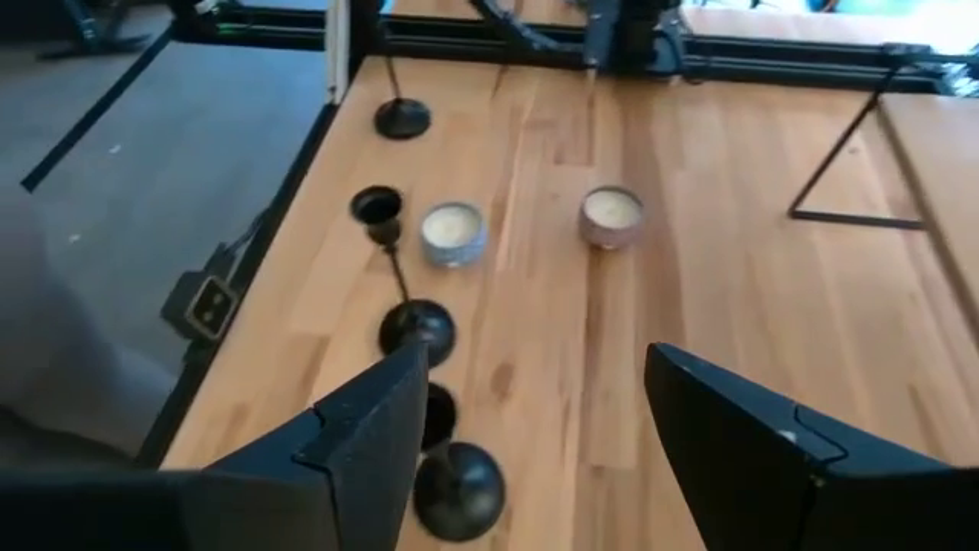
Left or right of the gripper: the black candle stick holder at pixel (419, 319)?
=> Left
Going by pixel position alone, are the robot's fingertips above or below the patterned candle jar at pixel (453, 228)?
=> Below
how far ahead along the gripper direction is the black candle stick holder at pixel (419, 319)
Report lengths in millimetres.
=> 290 mm
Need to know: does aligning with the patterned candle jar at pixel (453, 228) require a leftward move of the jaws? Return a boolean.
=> True
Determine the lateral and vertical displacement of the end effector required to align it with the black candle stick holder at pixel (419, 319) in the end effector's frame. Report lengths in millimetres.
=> Left 80 mm, down 127 mm
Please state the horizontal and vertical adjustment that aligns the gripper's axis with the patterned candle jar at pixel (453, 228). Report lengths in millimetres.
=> Left 56 mm, down 68 mm
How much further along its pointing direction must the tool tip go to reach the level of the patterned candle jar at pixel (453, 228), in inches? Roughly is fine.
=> 15 in
